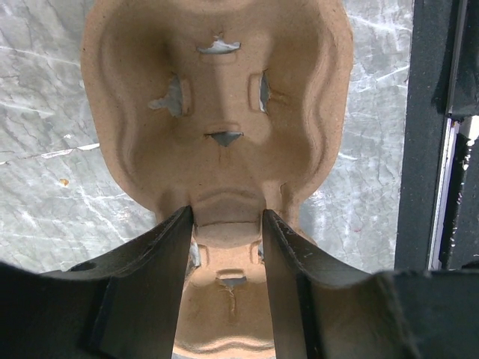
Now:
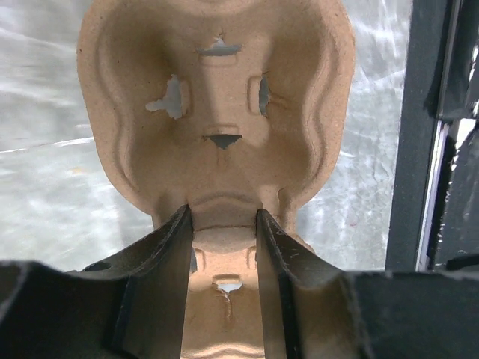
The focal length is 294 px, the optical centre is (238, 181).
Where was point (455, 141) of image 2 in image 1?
[467, 139]
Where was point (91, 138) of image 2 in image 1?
[80, 147]
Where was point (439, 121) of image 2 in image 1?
[449, 118]
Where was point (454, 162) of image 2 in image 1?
[466, 162]
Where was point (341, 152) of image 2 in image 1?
[342, 154]
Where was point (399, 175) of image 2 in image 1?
[406, 176]
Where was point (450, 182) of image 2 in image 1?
[462, 183]
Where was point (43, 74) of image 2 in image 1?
[26, 84]
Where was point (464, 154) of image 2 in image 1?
[476, 153]
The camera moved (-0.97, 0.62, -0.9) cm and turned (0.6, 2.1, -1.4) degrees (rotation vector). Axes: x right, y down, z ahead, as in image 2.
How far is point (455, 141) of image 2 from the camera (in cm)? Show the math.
In image 1: (467, 139)
Lens distortion: small
Without the rotation = (467, 139) rotated by (-0.6, -2.1, 1.4) degrees = (451, 149)
Disparity in y = 149 − 141 = 8 px, too small to triangulate
Estimated depth ≈ 19.5 cm
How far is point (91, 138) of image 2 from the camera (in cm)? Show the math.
In image 1: (80, 147)
Lens distortion: small
Without the rotation = (80, 147) rotated by (-0.6, -2.1, 1.4) degrees = (67, 145)
Disparity in x = 67 − 91 = -24 px
Pixels from centre = 67 − 238 = -171 px
Depth = (focal length × move right − pixels from centre × move ahead) ÷ disparity = (294 × (-0.97) − (-171) × (-0.9)) ÷ (-24) = (-285.18 − 153.9) ÷ (-24) = -439.08 ÷ (-24) = 18.3 cm
